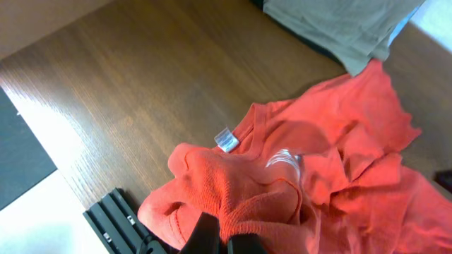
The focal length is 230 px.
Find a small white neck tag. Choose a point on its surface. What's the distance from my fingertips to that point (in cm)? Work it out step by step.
Where the fingertips would meet: pixel (224, 208), depth ≈ 9.5 cm
Small white neck tag: pixel (227, 141), depth ≈ 41.5 cm
Forward = object depth − fingertip depth = 41.5 − 9.5 = 32.0 cm
Right of the fingertips ≈ 0.1 cm
Down from the fingertips ≈ -0.9 cm
Distance = √(forward² + right² + down²) = √(32.0² + 0.1² + (-0.9)²) = 32.0 cm
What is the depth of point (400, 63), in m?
0.514
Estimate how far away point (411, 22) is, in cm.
55.8
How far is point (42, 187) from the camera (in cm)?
105.7
